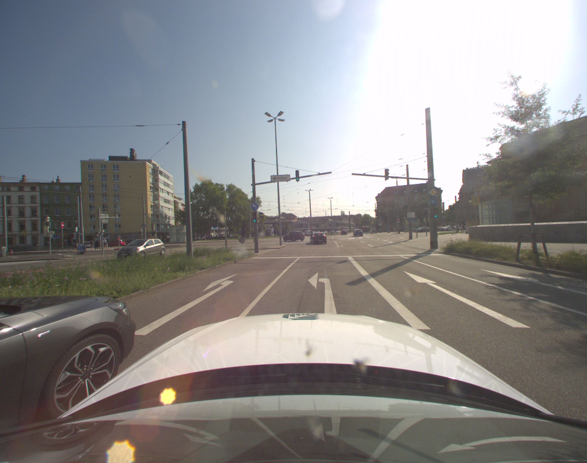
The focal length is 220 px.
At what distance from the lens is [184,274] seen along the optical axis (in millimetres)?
7500

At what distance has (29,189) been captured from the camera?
56276 mm

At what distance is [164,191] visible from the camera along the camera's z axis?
69877 millimetres

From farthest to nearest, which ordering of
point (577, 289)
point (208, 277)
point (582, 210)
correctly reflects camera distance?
point (582, 210), point (208, 277), point (577, 289)

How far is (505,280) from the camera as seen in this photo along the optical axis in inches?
248

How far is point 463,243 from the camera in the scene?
13.1m

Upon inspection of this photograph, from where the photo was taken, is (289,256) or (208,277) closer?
(208,277)

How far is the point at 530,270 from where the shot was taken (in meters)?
7.79

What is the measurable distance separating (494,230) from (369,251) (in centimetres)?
1275

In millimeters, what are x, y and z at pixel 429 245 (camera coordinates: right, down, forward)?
(11890, 1361, 19786)

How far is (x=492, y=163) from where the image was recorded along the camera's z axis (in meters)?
9.82

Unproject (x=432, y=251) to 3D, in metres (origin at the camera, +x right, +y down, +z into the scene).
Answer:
(9.64, 1.46, 15.69)

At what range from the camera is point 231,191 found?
79.7 meters

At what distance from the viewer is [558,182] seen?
7457 millimetres

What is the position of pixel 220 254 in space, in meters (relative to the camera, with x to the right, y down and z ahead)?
(-4.62, 1.43, 13.08)

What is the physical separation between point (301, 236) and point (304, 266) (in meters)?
26.4

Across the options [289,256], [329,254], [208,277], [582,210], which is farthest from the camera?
[582,210]

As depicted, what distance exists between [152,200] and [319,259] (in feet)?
229

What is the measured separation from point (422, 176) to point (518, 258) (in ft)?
31.2

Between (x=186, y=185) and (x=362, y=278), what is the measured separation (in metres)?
9.36

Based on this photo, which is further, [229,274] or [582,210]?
[582,210]

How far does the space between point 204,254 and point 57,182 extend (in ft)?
265

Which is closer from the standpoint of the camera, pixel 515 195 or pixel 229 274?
pixel 229 274
